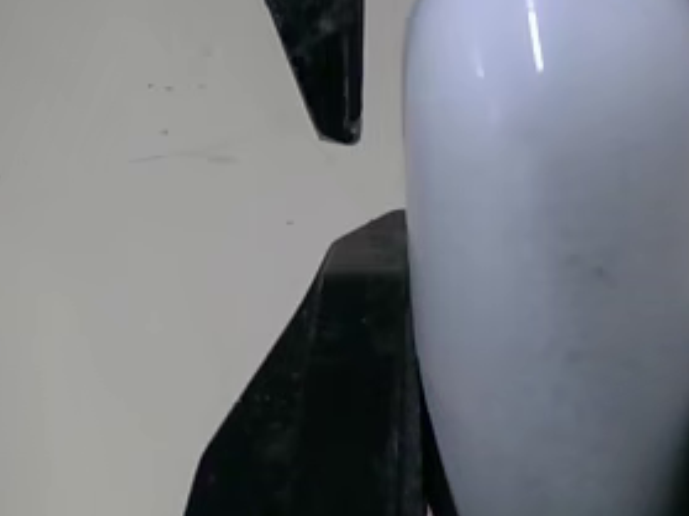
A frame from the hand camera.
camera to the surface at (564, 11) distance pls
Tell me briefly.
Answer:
Looks like 2.3 inches.
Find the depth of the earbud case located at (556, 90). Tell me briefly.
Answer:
Depth: 2.3 inches.
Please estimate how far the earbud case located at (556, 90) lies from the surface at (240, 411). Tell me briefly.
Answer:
I get 1.2 inches.
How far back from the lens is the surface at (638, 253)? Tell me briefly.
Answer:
I'd estimate 2.4 inches.
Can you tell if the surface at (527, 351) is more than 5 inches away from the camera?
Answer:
No
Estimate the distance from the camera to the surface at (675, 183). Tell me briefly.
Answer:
About 2.4 inches from the camera.
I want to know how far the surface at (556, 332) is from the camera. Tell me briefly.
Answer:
About 2.4 inches.
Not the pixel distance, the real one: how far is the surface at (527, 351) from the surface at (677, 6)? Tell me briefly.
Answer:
I get 1.0 inches.
